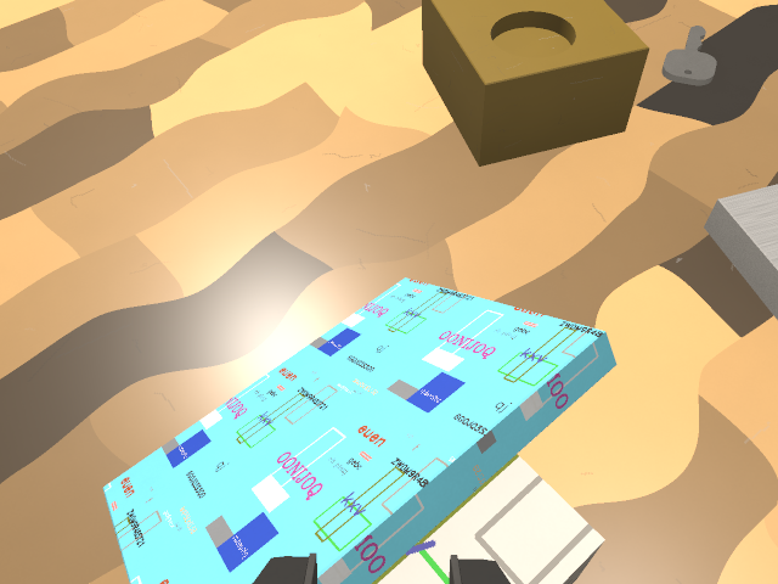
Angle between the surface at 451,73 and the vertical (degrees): 0
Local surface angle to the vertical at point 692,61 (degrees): 90
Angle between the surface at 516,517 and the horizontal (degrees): 0
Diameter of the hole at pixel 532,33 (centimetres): 3.9
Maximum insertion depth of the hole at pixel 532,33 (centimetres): 0.8
